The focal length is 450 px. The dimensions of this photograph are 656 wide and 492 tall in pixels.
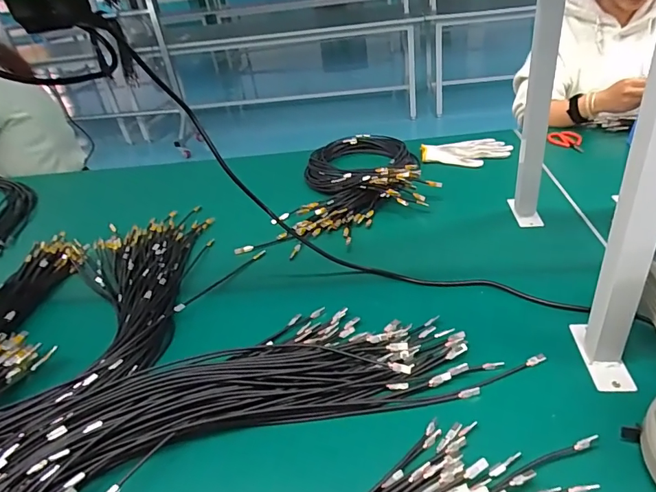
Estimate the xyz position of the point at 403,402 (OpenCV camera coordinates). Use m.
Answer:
(0.083, 0.170, 0.480)

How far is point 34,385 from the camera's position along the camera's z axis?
586mm

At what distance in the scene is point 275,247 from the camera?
2.615 feet

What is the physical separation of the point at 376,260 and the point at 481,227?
0.199m

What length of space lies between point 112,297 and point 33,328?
10.7cm

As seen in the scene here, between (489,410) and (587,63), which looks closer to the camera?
(489,410)

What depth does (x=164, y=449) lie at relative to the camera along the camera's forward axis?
46.1 centimetres

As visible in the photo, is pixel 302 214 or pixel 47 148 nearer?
pixel 302 214

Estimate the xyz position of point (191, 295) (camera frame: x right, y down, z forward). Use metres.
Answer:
(-0.204, 0.074, 0.691)

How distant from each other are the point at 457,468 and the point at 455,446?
2.9cm

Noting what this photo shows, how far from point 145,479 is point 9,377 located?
0.863 feet

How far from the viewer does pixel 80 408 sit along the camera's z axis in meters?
0.520

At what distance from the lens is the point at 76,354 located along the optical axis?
613mm

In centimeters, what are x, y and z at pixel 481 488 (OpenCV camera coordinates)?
(13.1, 20.7, 37.0)

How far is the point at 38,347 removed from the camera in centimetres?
61.2

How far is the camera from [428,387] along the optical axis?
0.482 meters

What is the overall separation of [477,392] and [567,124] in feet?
2.838

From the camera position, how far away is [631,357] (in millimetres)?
464

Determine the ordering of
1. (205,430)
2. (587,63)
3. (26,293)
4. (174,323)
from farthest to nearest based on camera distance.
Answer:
1. (587,63)
2. (26,293)
3. (174,323)
4. (205,430)

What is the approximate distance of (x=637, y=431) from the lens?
39.1 centimetres

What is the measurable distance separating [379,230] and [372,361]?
33.1 cm

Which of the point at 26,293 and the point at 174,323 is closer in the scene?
the point at 174,323

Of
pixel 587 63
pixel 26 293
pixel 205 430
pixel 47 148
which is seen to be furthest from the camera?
pixel 47 148
